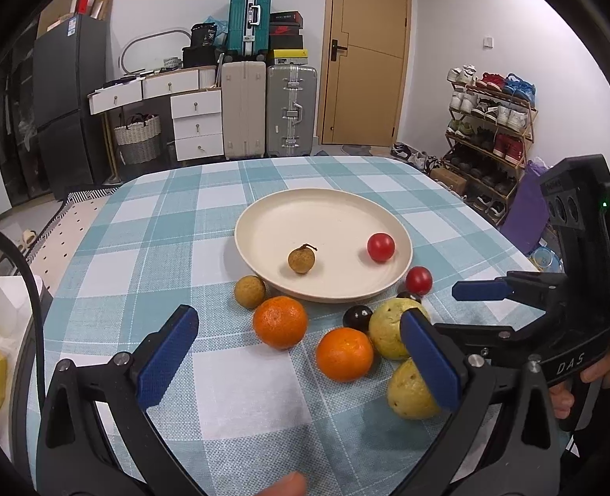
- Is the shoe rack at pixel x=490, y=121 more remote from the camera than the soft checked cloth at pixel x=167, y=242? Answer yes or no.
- Yes
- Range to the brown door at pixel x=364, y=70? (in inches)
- Estimated at 74.4 inches.
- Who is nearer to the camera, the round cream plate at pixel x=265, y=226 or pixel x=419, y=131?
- Going with the round cream plate at pixel x=265, y=226.
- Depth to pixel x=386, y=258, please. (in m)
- I'd estimate 0.277 metres.
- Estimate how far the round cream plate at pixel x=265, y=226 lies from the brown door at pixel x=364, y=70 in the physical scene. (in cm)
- About 242.8 centimetres apart.
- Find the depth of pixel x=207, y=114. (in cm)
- It's roughly 144.5 centimetres from the lens.
